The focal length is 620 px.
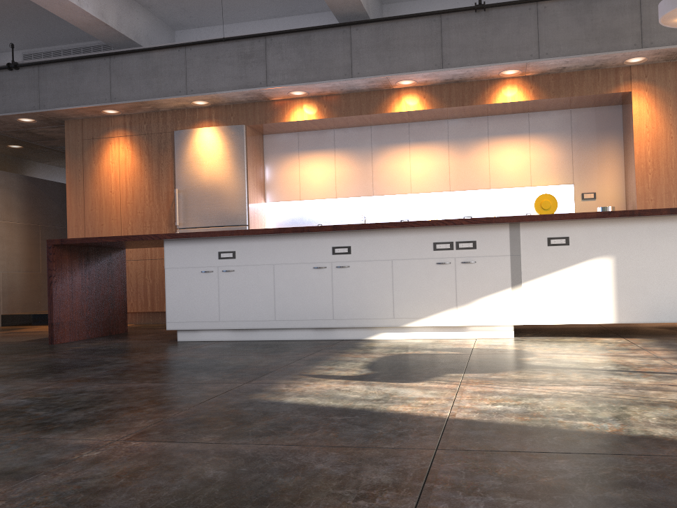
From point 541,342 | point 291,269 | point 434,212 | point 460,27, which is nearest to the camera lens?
point 541,342

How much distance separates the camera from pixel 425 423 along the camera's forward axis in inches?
86.7

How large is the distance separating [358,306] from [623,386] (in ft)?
8.74

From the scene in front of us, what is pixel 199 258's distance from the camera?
5.53 m

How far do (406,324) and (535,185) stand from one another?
10.7ft

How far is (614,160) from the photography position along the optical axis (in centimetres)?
713

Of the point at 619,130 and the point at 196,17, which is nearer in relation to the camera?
the point at 619,130

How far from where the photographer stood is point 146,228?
8.05 meters

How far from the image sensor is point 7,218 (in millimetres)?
8840

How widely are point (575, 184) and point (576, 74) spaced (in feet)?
4.15

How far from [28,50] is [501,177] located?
23.0 feet

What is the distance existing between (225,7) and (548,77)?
4.08m

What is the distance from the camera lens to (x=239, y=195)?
7687mm

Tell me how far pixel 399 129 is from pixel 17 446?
250 inches

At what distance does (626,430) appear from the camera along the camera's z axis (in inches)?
78.3

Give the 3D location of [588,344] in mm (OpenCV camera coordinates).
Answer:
(1772, 638, 4296)

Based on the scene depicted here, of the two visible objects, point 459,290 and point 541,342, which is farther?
point 459,290

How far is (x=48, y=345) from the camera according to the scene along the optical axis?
568 centimetres

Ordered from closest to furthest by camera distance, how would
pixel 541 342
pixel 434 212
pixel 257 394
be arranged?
pixel 257 394 < pixel 541 342 < pixel 434 212

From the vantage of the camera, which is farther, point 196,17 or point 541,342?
point 196,17

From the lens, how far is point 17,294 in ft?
29.4

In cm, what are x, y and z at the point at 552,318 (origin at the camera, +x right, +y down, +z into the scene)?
(167, 51, 475)

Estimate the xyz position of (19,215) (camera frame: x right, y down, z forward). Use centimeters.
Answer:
(-454, -55, 907)
